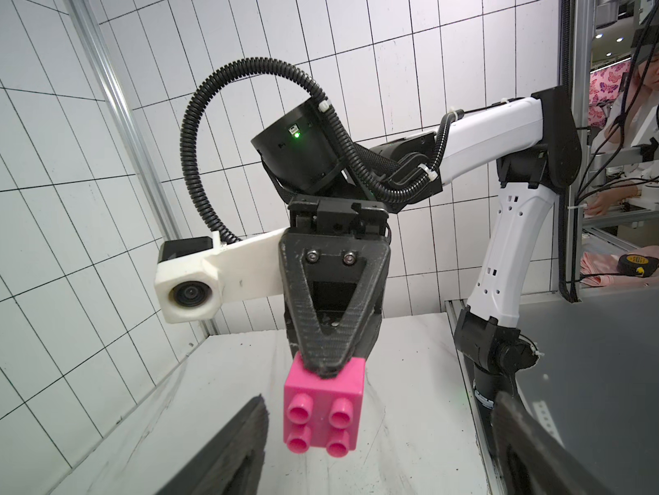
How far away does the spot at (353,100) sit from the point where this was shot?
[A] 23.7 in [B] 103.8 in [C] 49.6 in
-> A
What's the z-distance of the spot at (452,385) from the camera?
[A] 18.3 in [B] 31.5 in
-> A
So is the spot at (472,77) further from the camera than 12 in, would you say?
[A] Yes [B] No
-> A
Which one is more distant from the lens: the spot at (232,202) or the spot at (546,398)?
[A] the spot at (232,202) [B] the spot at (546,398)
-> A
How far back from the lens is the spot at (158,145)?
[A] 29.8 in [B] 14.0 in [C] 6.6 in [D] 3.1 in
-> A
